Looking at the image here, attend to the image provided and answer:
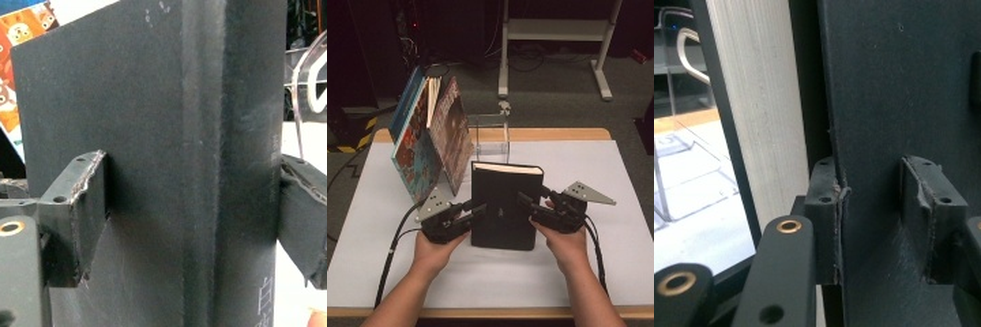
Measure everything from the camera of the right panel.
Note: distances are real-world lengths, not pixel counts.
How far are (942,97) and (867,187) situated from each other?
0.226ft

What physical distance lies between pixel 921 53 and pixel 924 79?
0.011m

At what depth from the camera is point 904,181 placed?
11.2cm

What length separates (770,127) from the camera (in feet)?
0.387

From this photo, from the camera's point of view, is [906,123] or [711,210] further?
[711,210]

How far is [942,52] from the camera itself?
129 mm

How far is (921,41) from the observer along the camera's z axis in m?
0.115

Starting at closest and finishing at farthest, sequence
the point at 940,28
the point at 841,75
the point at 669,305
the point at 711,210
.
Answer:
the point at 669,305, the point at 841,75, the point at 940,28, the point at 711,210

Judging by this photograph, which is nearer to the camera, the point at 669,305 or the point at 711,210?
the point at 669,305

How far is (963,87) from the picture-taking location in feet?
0.500

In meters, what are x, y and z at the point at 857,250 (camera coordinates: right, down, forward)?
(0.014, 0.030, 0.101)

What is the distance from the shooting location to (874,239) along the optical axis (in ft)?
0.352

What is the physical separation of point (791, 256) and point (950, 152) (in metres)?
0.123

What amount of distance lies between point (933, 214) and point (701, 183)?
0.325m

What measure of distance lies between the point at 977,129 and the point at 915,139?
0.063 meters

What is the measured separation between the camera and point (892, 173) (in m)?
0.115

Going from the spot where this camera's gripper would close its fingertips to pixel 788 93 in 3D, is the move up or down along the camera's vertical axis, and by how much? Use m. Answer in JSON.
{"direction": "up", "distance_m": 0.034}

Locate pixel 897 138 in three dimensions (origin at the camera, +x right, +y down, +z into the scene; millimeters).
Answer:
(32, -10, 116)

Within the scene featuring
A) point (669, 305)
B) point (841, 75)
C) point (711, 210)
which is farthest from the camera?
point (711, 210)

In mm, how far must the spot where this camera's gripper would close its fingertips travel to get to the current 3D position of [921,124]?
41

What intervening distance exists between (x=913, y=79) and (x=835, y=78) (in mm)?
43

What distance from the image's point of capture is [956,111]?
151 millimetres

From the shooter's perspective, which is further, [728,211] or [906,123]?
[728,211]

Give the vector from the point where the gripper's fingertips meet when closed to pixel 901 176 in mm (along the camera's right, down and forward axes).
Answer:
(14, -2, 5)

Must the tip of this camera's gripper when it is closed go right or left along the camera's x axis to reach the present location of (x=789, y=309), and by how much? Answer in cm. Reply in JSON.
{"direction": "left", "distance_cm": 2.4}

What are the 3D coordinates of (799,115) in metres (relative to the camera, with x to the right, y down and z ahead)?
(-0.007, -0.019, 0.119)

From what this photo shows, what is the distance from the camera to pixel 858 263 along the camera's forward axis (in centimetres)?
10.2
